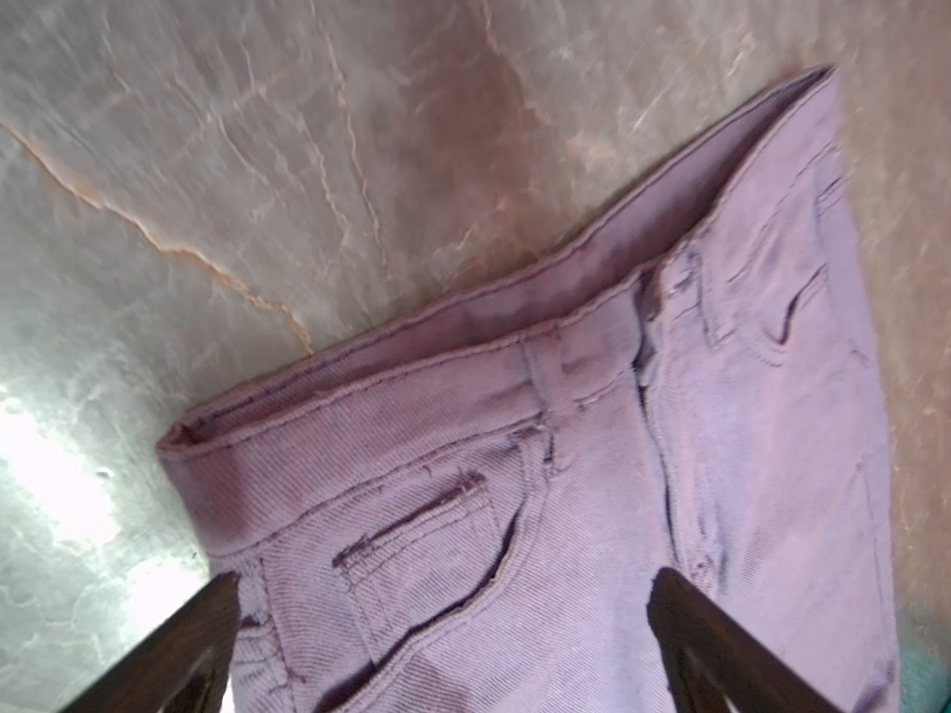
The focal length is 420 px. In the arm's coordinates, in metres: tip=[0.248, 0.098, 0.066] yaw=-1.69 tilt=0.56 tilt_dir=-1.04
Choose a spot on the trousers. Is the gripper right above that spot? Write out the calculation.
Trousers: at (447, 494)
Where the gripper would land: (384, 503)
Offset right in the picture: about 0.023 m
Offset up in the picture: about -0.002 m
Picture right, in the arm's axes = (cos(yaw), sin(yaw)) = (cos(-1.69), sin(-1.69)) = (-0.119, -0.993)
Picture up, in the arm's axes = (-sin(yaw), cos(yaw)) = (0.993, -0.119)
Move = offset right * picture right + offset up * picture up = 0.023 * (-0.119, -0.993) + (-0.002) * (0.993, -0.119) = (-0.005, -0.023) m
New position = tip + move = (0.248, 0.098) + (-0.005, -0.023) = (0.243, 0.075) m
Length of the move = sqrt((-0.005)^2 + (-0.023)^2) = 0.024 m
Lined up (within 0.02 m)? 0.024 >= 0.02, so no
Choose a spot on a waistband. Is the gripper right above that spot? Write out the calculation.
Waistband: at (443, 377)
Where the gripper would land: (384, 503)
Offset right in the picture: about 0.021 m
Offset up in the picture: about 0.038 m
Picture right, in the arm's axes = (cos(yaw), sin(yaw)) = (cos(-1.69), sin(-1.69)) = (-0.119, -0.993)
Picture up, in the arm's axes = (-sin(yaw), cos(yaw)) = (0.993, -0.119)
Move = offset right * picture right + offset up * picture up = 0.021 * (-0.119, -0.993) + 0.038 * (0.993, -0.119) = (0.035, -0.025) m
New position = tip + move = (0.248, 0.098) + (0.035, -0.025) = (0.283, 0.073) m
Length of the move = sqrt(0.035^2 + (-0.025)^2) = 0.043 m
Lined up (within 0.02 m)? 0.043 >= 0.02, so no
